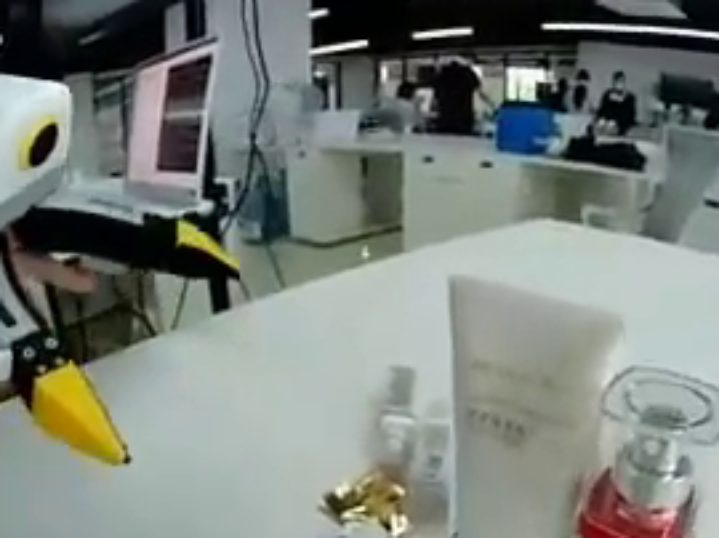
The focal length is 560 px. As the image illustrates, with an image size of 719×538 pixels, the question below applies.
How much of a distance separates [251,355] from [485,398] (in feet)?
1.48

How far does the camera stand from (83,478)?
15.60 inches

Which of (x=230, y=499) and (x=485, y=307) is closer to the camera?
(x=485, y=307)

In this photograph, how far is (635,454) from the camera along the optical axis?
0.15m

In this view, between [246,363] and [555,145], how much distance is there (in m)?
2.45

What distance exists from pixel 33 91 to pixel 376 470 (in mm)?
325

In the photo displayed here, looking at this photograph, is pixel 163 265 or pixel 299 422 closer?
pixel 163 265

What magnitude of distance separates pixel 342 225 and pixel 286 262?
522mm

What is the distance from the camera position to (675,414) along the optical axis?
0.447 feet

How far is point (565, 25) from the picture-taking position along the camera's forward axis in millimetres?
5229

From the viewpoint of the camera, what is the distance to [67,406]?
20.1cm

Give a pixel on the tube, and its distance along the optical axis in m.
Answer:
[520, 470], 0.172 m

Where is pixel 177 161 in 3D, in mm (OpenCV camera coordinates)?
(-269, -168, 801)

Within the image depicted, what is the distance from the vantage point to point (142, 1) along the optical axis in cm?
69.8

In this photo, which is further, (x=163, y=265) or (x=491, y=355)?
(x=163, y=265)

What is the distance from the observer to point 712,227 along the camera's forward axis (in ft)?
6.24

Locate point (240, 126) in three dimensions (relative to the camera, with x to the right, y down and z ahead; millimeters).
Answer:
(-945, -1153, 4343)

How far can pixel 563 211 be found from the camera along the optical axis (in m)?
2.76
